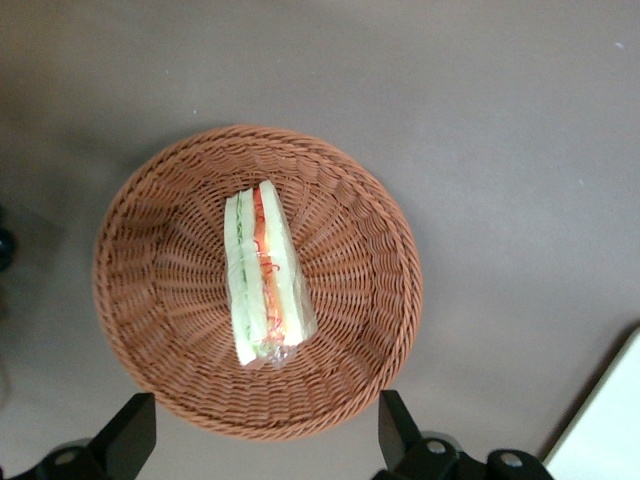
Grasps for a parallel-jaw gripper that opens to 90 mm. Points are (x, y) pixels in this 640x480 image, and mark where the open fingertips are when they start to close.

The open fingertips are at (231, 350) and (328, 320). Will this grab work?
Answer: Yes

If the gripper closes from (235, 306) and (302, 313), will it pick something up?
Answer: No

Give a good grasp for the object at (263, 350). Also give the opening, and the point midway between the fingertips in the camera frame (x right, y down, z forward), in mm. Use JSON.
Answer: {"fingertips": [[209, 301], [328, 319]], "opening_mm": 90, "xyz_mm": [-40, 49, 291]}

